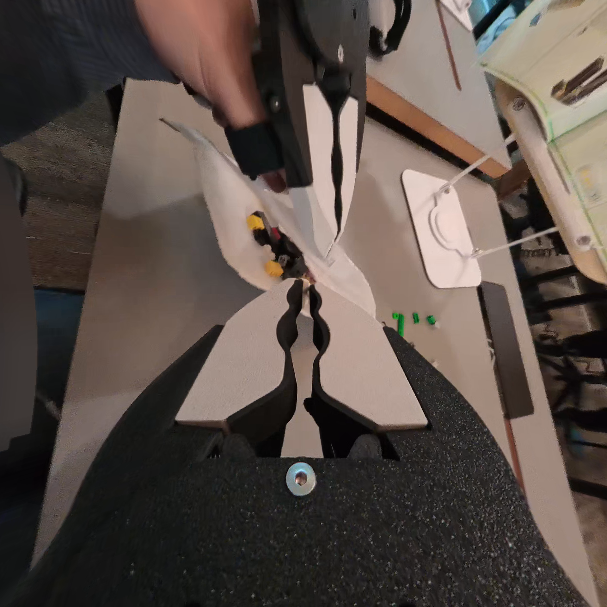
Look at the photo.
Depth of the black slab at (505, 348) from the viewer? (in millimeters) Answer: 489 millimeters
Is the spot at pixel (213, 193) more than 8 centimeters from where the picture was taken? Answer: yes
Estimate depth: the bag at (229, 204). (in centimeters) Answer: 20.0 centimeters
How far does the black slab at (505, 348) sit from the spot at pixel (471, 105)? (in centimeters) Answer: 54.3 centimeters
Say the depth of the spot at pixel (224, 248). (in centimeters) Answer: 18.8 centimeters
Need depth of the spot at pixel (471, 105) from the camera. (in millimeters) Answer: 576 millimeters
